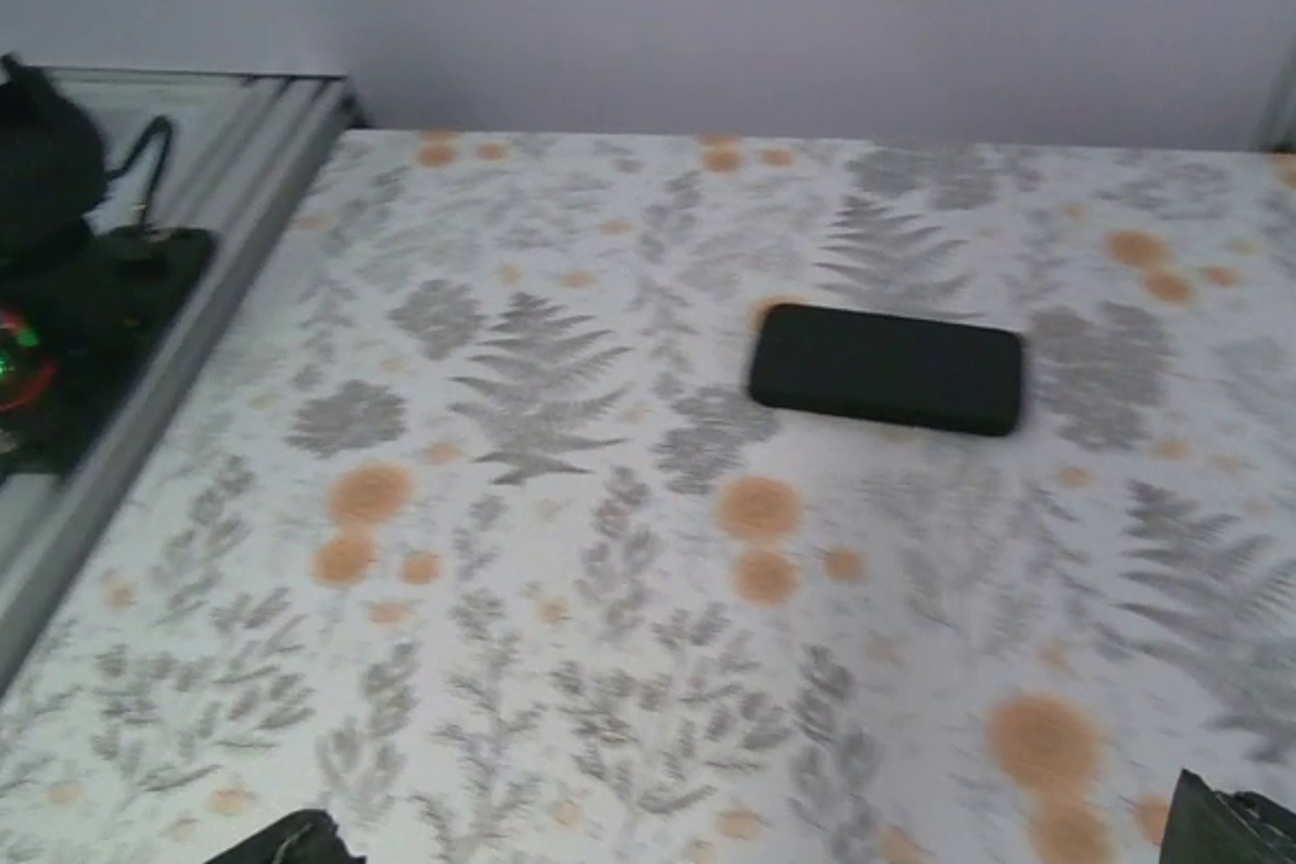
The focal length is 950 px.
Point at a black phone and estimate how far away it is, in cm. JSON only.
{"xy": [889, 369], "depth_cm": 51.7}
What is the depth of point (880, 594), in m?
0.44
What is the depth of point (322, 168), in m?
0.68
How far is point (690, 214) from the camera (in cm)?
62.7
